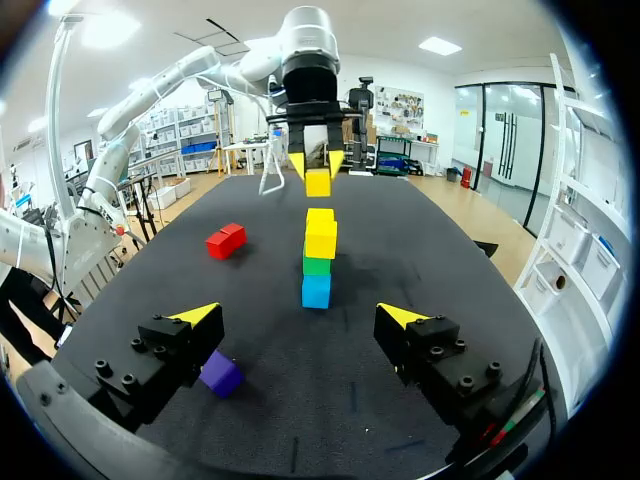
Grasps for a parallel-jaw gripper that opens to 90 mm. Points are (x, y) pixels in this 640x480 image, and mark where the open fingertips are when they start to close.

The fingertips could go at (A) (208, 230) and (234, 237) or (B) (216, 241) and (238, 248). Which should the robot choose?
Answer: B

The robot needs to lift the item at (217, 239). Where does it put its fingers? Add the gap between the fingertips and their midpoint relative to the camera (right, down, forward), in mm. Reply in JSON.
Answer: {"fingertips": [[206, 249], [227, 257]], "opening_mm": 51, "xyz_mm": [-142, 34, 314]}

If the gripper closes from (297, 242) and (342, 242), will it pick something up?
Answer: Yes

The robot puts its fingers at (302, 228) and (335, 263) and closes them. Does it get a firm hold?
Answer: No

